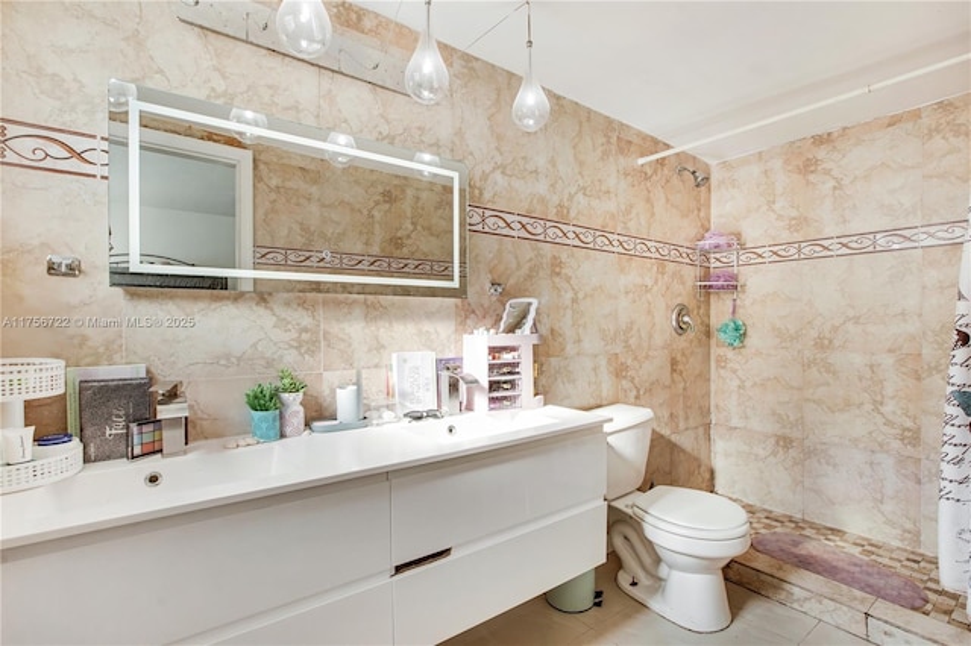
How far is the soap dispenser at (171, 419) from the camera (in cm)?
114.4
